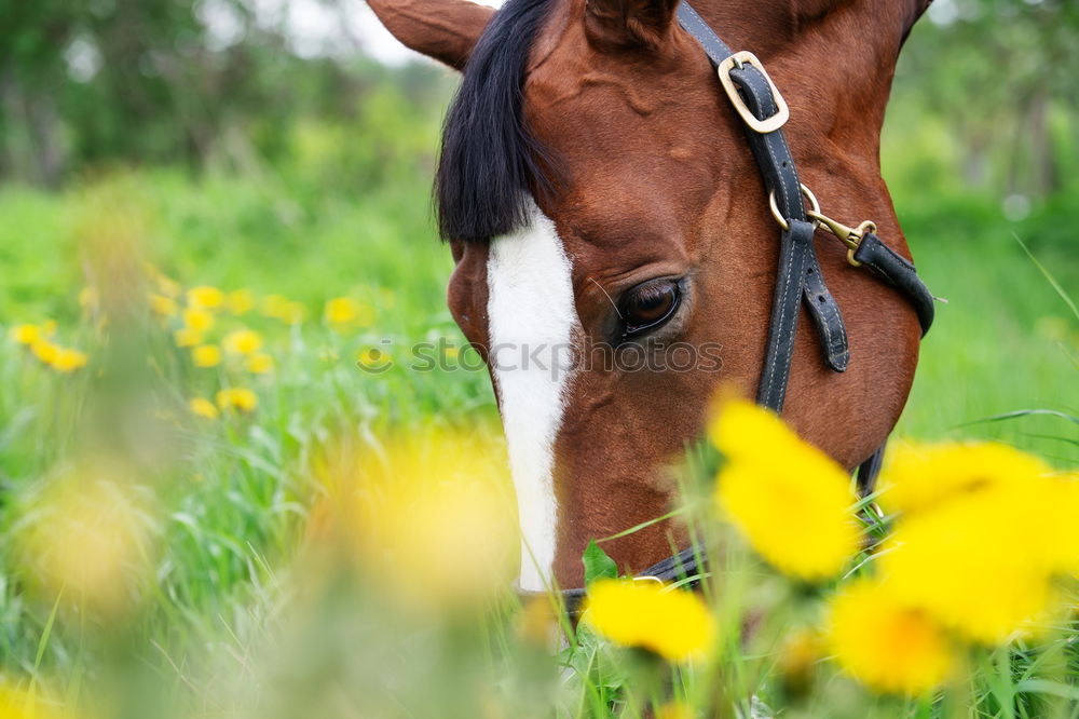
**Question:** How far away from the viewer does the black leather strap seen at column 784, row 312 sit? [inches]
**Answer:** From the viewpoint of this photo, the black leather strap seen at column 784, row 312 is 35.8 in away.

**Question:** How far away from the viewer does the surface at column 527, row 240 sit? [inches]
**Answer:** From the viewpoint of this photo, the surface at column 527, row 240 is 34.4 in away.

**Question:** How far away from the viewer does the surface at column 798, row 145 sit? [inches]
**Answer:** From the viewpoint of this photo, the surface at column 798, row 145 is 37.1 in away.

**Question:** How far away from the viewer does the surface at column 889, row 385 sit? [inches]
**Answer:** From the viewpoint of this photo, the surface at column 889, row 385 is 38.1 in away.

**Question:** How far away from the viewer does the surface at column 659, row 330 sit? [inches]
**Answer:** From the viewpoint of this photo, the surface at column 659, row 330 is 34.5 in away.

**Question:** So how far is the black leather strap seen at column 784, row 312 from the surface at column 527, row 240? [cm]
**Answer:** Measured point to point, the black leather strap seen at column 784, row 312 and the surface at column 527, row 240 are 19.5 cm apart.

